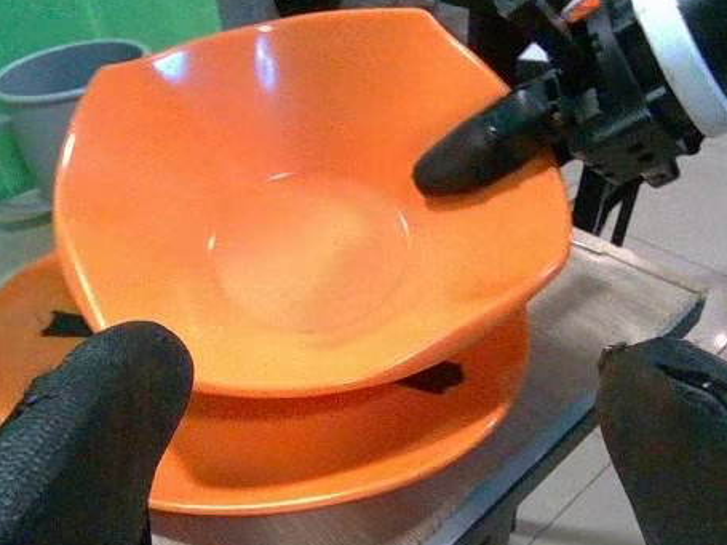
**Question:** Tell me how far into the scene the spot at (104,541) sits, measured from the camera.
**Answer:** About 69 mm.

**Question:** the spot at (5,462) or the spot at (333,333) nearer to camera
**Answer:** The spot at (5,462).

**Question:** Need to know if the spot at (53,401) is further from the camera than the spot at (82,160). Reply YES or NO.
**Answer:** NO

**Question:** does the spot at (633,445) exceed 49 mm in distance from the camera
Reply YES or NO.
**Answer:** YES

**Question:** Distance of the spot at (71,489) from the lens?
**Answer:** 62 mm, roughly.

**Question:** Any idea how far the spot at (104,541) is from the spot at (53,401)?
**Answer:** About 17 mm, straight-line.

